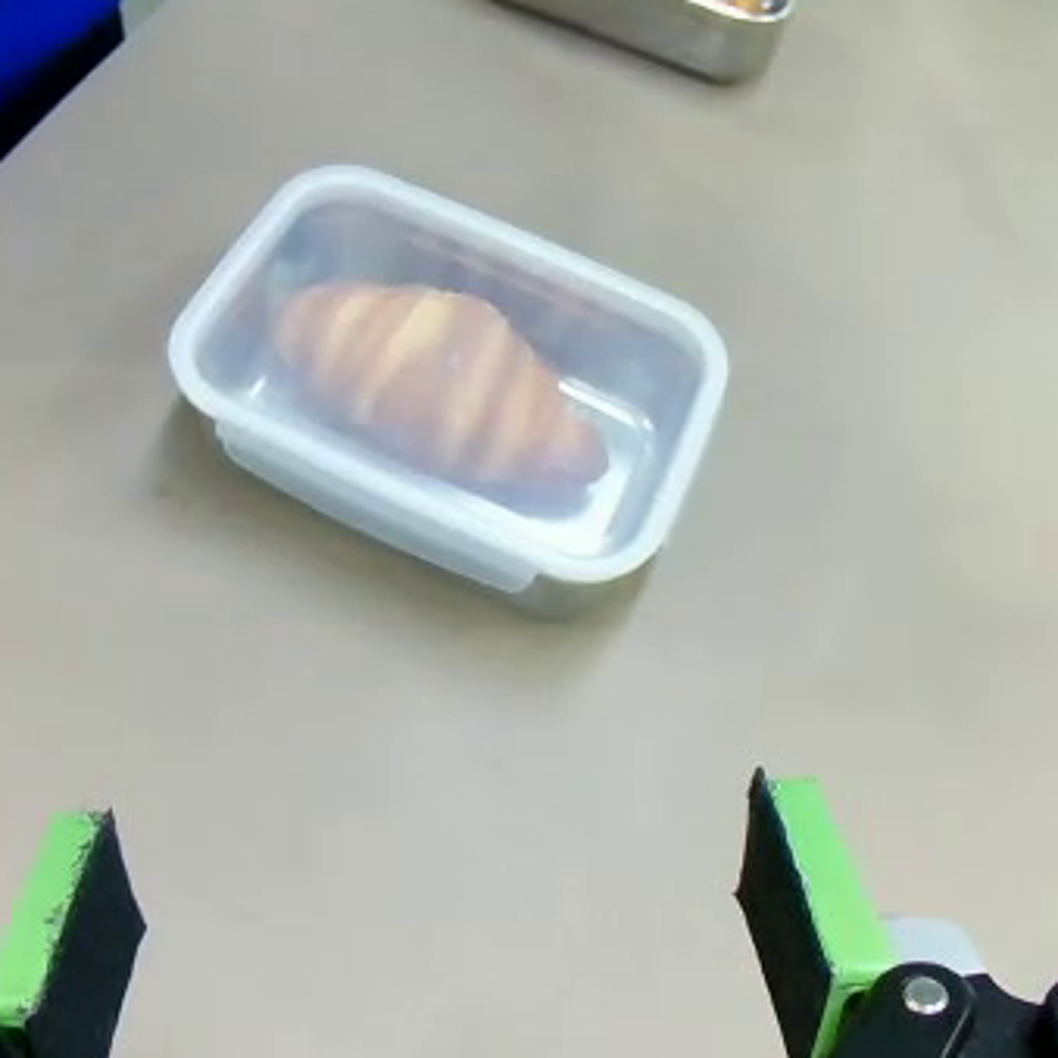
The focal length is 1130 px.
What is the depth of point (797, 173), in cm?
56.6
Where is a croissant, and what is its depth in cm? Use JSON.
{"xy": [422, 366], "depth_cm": 42.9}
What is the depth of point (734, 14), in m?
0.545
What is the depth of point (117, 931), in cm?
12.9
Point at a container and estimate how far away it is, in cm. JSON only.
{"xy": [631, 363], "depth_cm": 44.7}
